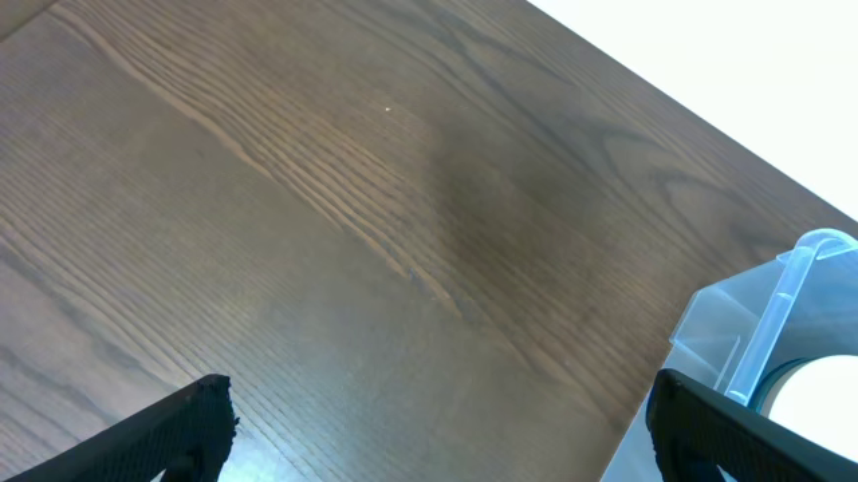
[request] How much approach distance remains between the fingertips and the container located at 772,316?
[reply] 6.6 inches
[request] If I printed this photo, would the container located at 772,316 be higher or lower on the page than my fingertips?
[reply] higher
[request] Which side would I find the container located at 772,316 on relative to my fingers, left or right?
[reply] right
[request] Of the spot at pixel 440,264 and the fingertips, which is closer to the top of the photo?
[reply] the spot at pixel 440,264
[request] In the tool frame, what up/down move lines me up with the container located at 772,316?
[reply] 3.9 inches down
